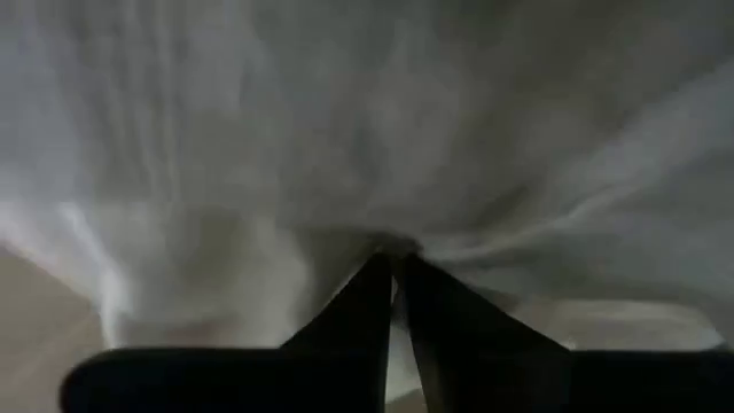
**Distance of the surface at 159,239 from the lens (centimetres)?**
10.9

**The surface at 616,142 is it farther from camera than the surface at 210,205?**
no

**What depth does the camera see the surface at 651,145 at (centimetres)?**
7.9

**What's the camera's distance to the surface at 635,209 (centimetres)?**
8.6

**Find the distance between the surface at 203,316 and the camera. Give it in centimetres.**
12.2

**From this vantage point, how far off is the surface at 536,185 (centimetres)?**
8.7

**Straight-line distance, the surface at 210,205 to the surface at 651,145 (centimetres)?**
10.9

